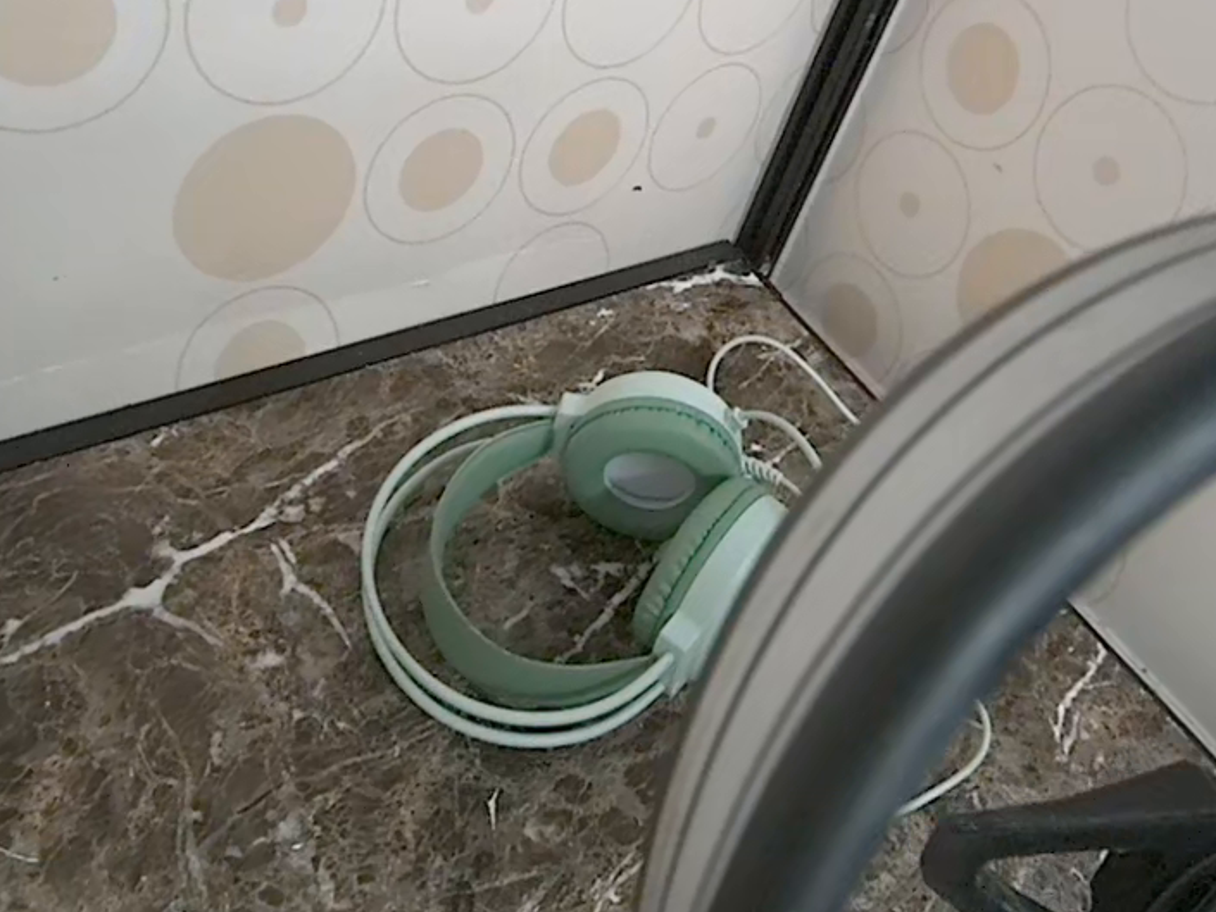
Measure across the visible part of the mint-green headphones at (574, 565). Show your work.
True size: about 17.9 cm
Opposite edges: (531, 406), (618, 727)
Apparent size = sqrt((618 - 531)^2 + (727 - 406)^2) = 333 px
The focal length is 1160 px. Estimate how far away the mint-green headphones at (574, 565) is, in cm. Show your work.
Distance from the camera = focal length * true size / apparent size = 1160 * 17.9 / 333 = 62.4 cm
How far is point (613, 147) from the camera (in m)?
0.798
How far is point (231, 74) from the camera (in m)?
0.576
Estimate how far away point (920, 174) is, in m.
0.859
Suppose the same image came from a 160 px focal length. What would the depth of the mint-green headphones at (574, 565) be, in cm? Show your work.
Distance from the camera = focal length * true size / apparent size = 160 * 17.9 / 333 = 8.6 cm
